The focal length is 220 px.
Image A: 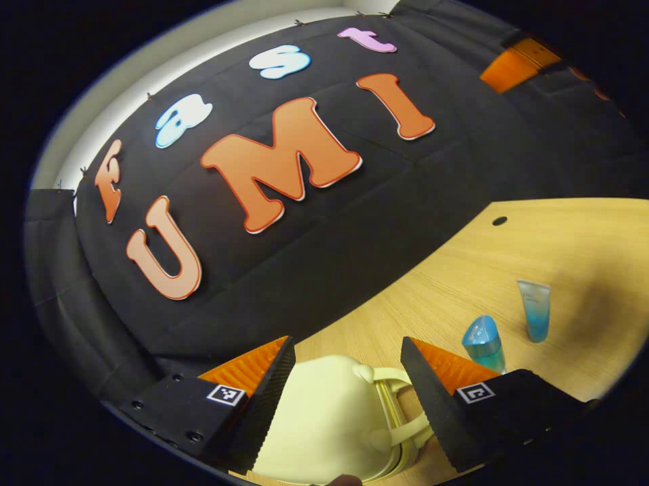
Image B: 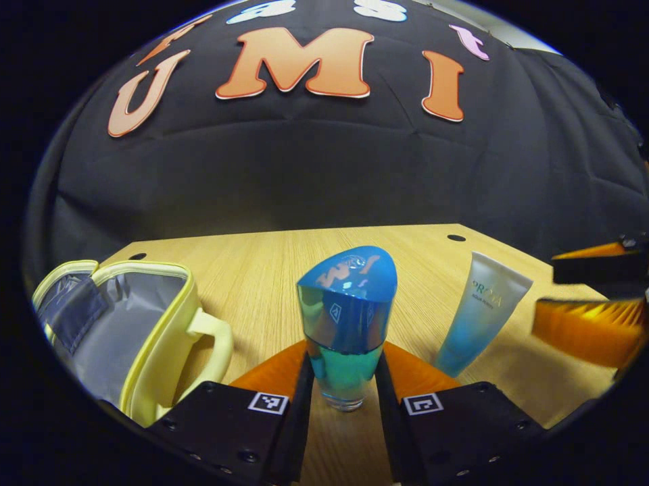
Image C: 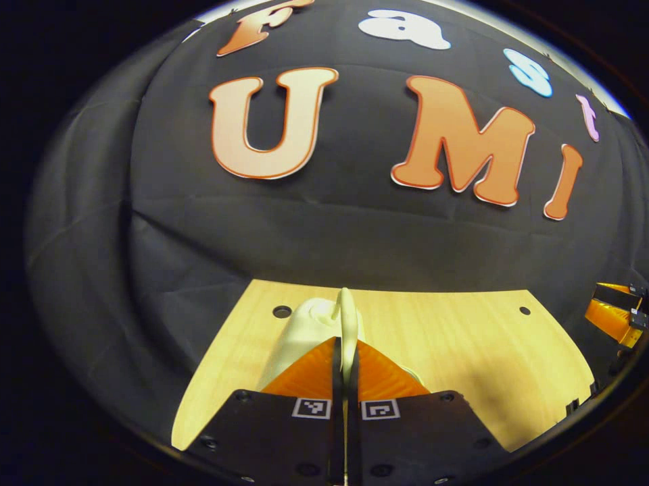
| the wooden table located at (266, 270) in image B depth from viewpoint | 38 centimeters |
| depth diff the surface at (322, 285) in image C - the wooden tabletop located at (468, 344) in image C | 26 centimeters |
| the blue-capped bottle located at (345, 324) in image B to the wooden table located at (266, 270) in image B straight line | 32 centimeters |
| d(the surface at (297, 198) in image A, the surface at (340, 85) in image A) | 46 centimeters |
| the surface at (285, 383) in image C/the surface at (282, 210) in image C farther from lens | The surface at (282, 210) in image C |
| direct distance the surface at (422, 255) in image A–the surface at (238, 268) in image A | 60 centimeters |
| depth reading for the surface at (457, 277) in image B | 34 centimeters |
